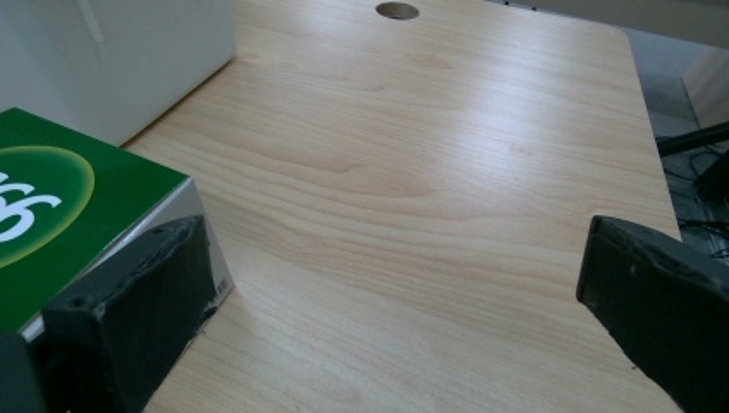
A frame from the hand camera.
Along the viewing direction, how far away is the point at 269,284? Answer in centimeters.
About 18.3cm

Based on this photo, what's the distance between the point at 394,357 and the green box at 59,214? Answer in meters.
About 0.134m

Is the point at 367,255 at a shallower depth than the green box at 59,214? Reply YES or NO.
NO

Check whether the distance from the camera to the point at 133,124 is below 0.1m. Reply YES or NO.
NO

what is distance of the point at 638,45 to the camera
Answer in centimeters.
About 188.8cm

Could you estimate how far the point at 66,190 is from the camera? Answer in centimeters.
About 11.7cm

